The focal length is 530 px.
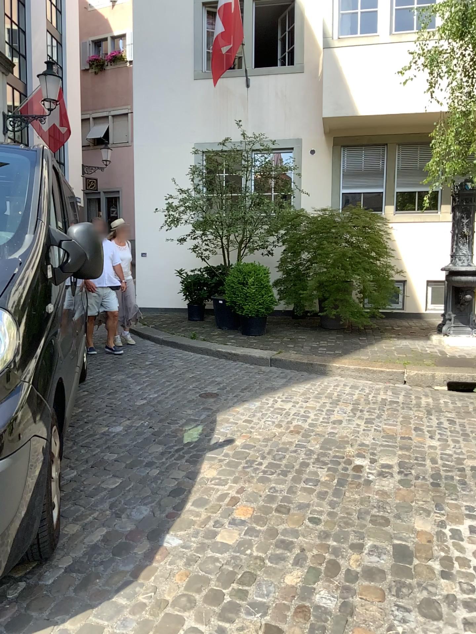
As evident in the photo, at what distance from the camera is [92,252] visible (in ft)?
8.55

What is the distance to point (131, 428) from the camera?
12.7 ft

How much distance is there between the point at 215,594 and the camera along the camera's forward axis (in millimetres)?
2031

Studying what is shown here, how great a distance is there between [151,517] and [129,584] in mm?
518

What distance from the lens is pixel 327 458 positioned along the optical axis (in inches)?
134

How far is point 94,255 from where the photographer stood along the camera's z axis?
8.63 feet

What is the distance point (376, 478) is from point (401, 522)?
1.68ft

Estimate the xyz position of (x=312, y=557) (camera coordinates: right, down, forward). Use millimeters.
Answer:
(320, 1055, 2297)

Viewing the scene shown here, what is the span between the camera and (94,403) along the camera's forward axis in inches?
175

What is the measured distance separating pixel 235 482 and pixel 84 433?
131cm

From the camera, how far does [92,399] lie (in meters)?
4.59

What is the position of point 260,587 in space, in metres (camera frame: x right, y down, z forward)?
(0.08, 1.08, 2.08)

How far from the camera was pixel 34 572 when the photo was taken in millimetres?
2166

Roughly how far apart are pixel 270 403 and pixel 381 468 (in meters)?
1.57

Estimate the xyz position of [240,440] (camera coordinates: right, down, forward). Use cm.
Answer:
(1, 88, 370)

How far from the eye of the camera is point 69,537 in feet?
7.95

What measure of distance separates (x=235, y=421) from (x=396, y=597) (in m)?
2.21
